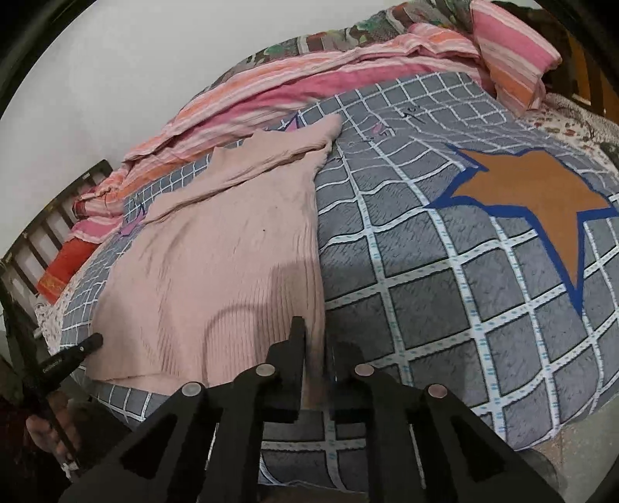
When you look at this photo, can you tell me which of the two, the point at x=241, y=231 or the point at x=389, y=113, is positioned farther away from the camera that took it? The point at x=389, y=113
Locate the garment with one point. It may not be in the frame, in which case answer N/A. x=216, y=247
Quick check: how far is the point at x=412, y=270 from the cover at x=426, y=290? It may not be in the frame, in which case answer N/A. Approx. 1.3cm
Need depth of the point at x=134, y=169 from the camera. Approx. 59.3cm
